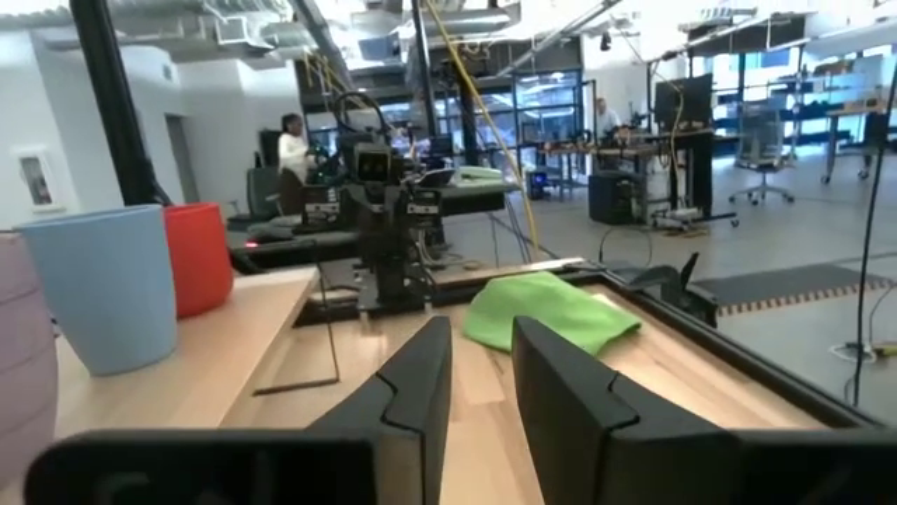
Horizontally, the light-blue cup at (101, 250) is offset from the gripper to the left.
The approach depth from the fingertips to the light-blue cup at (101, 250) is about 15.6 cm.
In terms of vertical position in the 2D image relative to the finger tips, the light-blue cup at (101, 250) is further up.
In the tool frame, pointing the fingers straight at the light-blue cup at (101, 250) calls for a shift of 21.6 cm left and 3.6 cm down.
